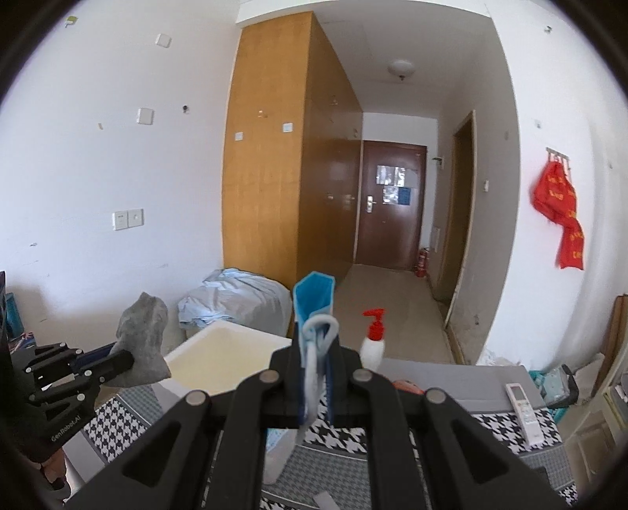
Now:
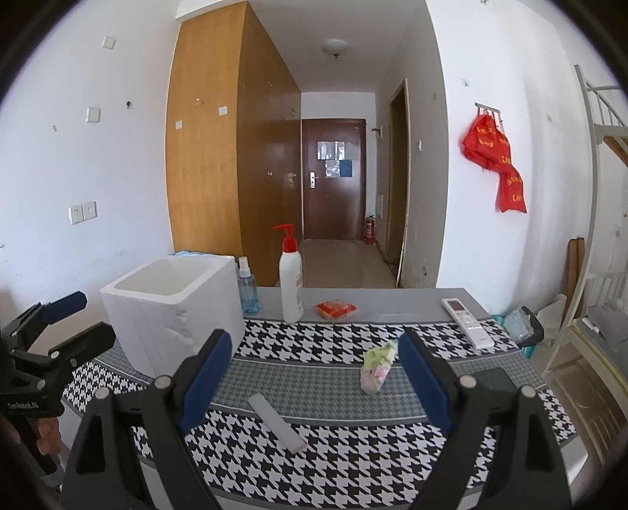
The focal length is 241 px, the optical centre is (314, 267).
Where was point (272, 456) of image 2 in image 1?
out of view
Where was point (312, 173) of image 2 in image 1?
[370, 198]
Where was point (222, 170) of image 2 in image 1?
[283, 191]
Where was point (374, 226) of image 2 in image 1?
[427, 259]
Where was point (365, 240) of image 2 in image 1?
[416, 272]
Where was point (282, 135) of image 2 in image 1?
[343, 157]
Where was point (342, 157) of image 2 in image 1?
[401, 184]
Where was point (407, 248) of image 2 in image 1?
[460, 291]
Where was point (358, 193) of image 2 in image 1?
[414, 222]
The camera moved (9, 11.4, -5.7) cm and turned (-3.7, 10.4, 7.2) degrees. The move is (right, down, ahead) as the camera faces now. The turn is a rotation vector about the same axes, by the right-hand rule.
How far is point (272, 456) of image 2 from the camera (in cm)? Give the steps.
In image 1: out of view, so can't triangulate
Depth by eye ~ 21.4 cm
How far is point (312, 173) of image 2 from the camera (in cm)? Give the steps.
In image 1: (370, 198)
Lens distortion: small
With the camera's turn undone = (370, 198) rotated by (3.7, -10.4, -7.2) degrees = (316, 179)
Disparity in y = 179 - 173 = 6 px, too small to triangulate
Depth by eye ~ 368.8 cm
